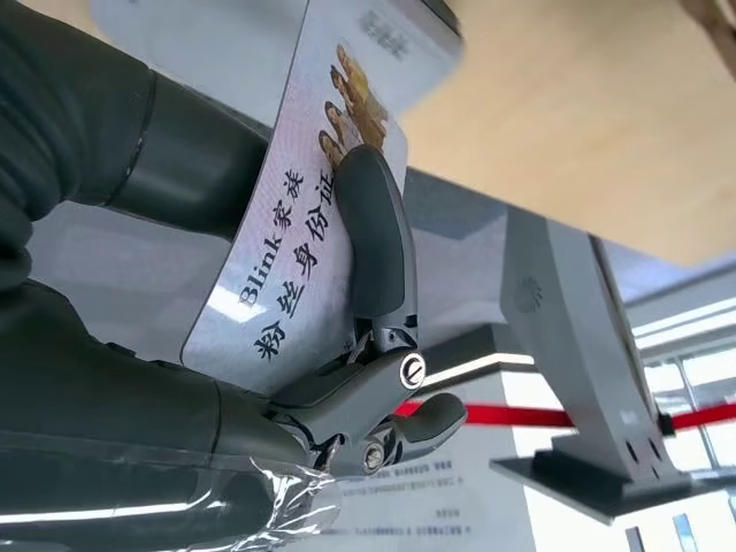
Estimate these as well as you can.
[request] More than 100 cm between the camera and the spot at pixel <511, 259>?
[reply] yes
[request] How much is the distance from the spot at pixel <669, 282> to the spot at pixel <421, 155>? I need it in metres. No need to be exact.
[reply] 3.10 m
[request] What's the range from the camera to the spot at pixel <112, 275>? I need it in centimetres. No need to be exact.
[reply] 210 cm
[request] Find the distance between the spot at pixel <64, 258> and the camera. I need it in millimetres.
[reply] 1946 mm
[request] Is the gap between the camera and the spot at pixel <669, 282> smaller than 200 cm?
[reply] no
